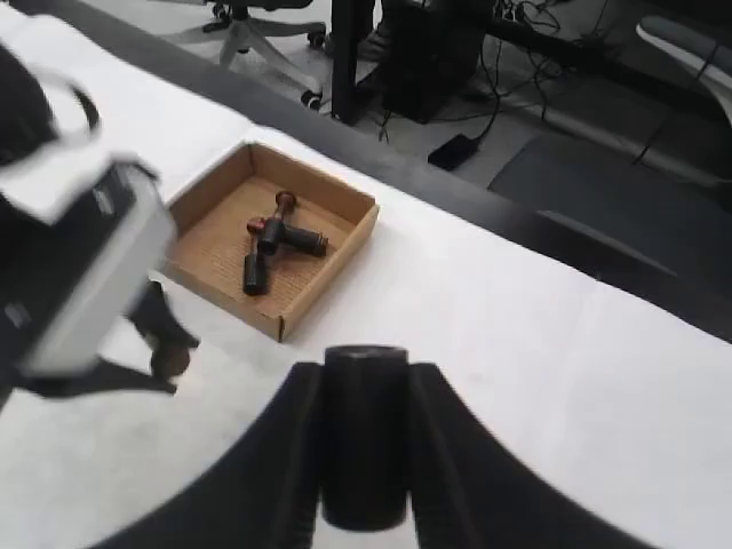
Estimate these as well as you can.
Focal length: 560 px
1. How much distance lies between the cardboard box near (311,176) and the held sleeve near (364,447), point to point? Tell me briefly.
Approximately 45.0 cm.
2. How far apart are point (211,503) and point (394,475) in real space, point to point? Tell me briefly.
Roughly 4.4 cm.
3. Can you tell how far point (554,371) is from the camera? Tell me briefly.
Approximately 46.7 cm.
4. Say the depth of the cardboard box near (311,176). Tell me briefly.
Looks like 53.7 cm.
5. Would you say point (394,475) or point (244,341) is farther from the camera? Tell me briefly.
Probably point (244,341).
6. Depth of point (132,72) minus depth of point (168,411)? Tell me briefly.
Point (132,72) is farther by 24.9 cm.
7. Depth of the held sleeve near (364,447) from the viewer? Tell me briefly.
Roughly 10.3 cm from the viewpoint.
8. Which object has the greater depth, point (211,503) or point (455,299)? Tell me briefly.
Point (455,299).
